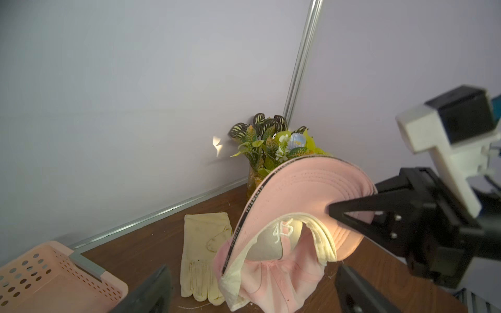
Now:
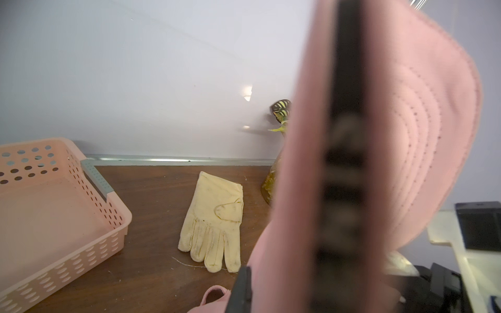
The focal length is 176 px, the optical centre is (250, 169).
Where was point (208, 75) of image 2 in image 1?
[162, 133]
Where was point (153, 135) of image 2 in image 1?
[130, 202]
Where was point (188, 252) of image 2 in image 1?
[191, 296]
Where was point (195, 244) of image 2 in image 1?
[195, 286]
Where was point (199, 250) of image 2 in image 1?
[200, 290]
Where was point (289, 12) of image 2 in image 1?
[211, 58]
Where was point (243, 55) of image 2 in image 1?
[186, 105]
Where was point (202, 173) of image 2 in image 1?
[186, 216]
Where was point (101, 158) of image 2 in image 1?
[91, 240]
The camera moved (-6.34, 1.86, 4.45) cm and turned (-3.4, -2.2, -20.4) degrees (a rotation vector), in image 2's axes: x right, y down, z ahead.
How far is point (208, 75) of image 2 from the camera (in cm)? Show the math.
Same point in image 1: (162, 133)
Lens distortion: small, but non-square pixels can throw off triangulation
Depth ≈ 39.9 cm
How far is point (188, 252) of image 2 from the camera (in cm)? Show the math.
Same point in image 1: (191, 296)
Lens distortion: small, but non-square pixels can throw off triangulation
Depth ≈ 35.1 cm
